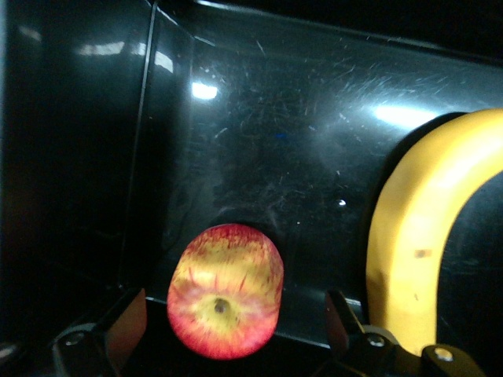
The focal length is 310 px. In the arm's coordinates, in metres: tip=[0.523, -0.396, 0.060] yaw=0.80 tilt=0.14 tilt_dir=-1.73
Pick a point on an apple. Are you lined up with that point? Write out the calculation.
Apple: at (225, 301)
Spot straight below the gripper: (234, 306)
Error right in the picture ≈ -0.003 m
Error up in the picture ≈ 0.006 m
Picture right, in the arm's axes = (cos(yaw), sin(yaw)) = (cos(0.80), sin(0.80)) = (0.697, 0.717)
Picture up, in the arm's axes = (-sin(yaw), cos(yaw)) = (-0.717, 0.697)
Move = error right * picture right + error up * picture up = -0.003 * (0.697, 0.717) + 0.006 * (-0.717, 0.697) = (-0.006, 0.002) m
Goal = tip + move = (0.523, -0.396) + (-0.006, 0.002) = (0.517, -0.394) m
Distance to move = sqrt((-0.006)^2 + 0.002^2) = 0.006 m
Lined up (within 0.02 m)? 0.006 < 0.02, so yes
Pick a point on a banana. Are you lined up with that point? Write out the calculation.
Banana: at (420, 244)
Spot straight below the gripper: (234, 306)
Error right in the picture ≈ 0.099 m
Error up in the picture ≈ 0.032 m
Picture right, in the arm's axes = (cos(yaw), sin(yaw)) = (cos(0.80), sin(0.80)) = (0.697, 0.717)
Picture up, in the arm's axes = (-sin(yaw), cos(yaw)) = (-0.717, 0.697)
Move = error right * picture right + error up * picture up = 0.099 * (0.697, 0.717) + 0.032 * (-0.717, 0.697) = (0.046, 0.093) m
Goal = tip + move = (0.523, -0.396) + (0.046, 0.093) = (0.569, -0.303) m
Distance to move = sqrt(0.046^2 + 0.093^2) = 0.104 m
Lined up (within 0.02 m)? 0.104 >= 0.02, so no
